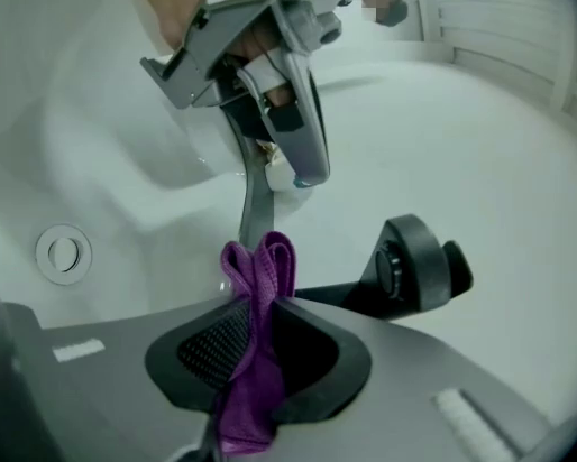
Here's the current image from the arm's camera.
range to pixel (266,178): 12.8in
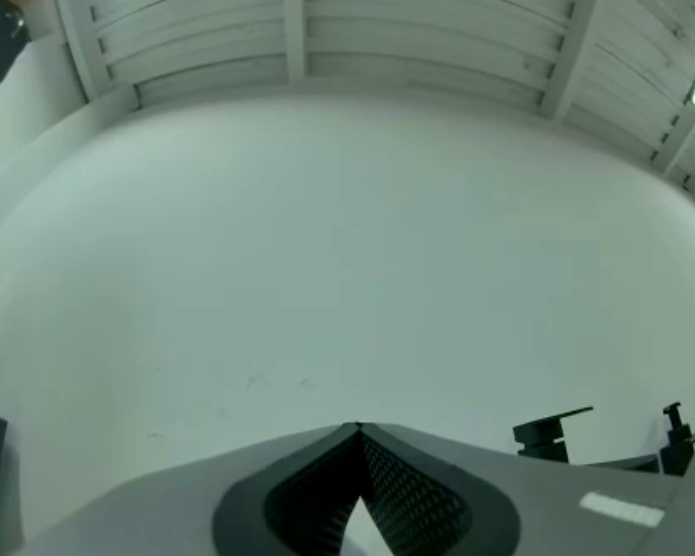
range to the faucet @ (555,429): 7.5in
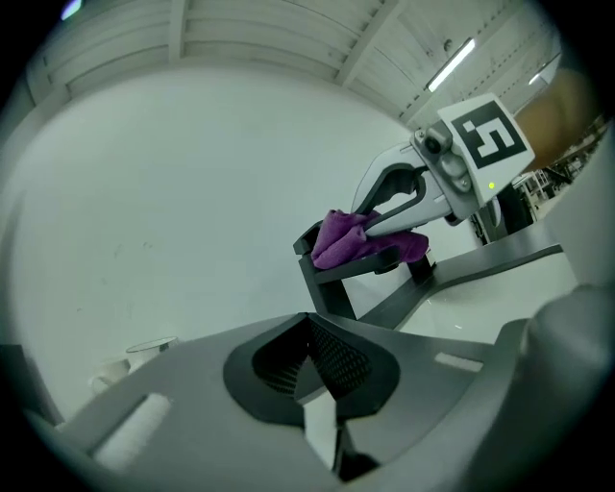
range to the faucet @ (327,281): 6.8in
